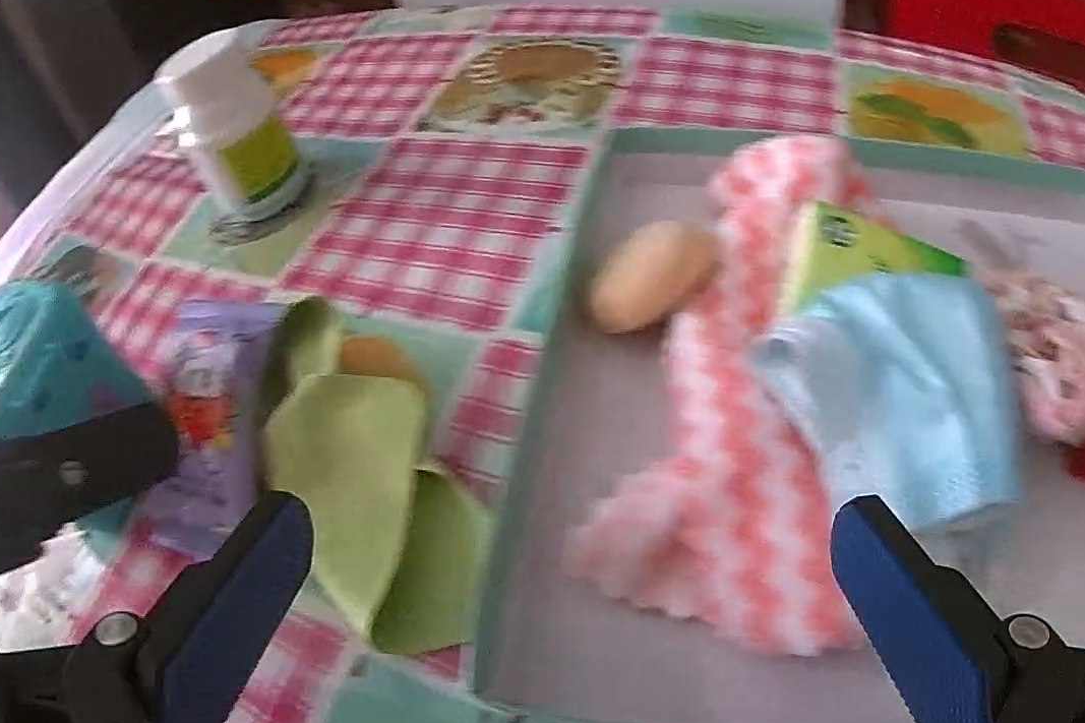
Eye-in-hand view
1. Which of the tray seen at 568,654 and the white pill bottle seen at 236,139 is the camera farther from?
The white pill bottle
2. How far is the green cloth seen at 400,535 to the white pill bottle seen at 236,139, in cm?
22.6 cm
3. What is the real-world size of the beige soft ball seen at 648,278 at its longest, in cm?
4.8 cm
